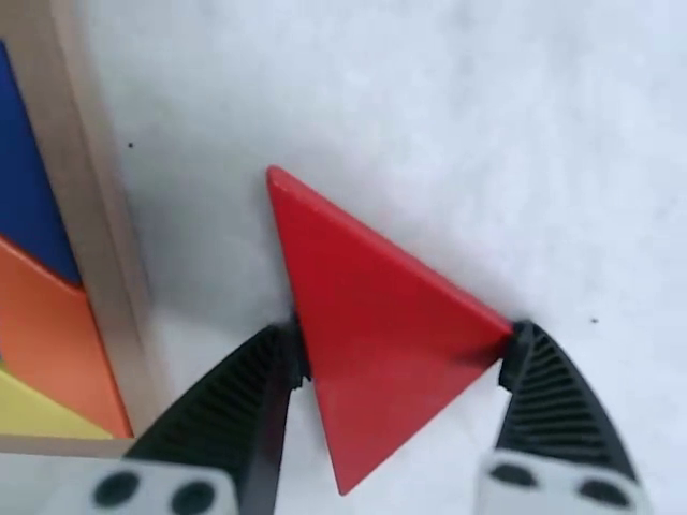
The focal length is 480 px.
Compute the norm of the vector from the spot at 18,281 to the spot at 199,273.
[1] 4 cm [2] 2 cm [3] 1 cm
-> [1]
Compute the depth difference, the spot at 403,385 minus the spot at 346,73.
[1] 2 cm [2] 3 cm
-> [2]
For this image, determine the depth of the spot at 370,278.
[1] 6 cm [2] 11 cm [3] 3 cm
-> [2]
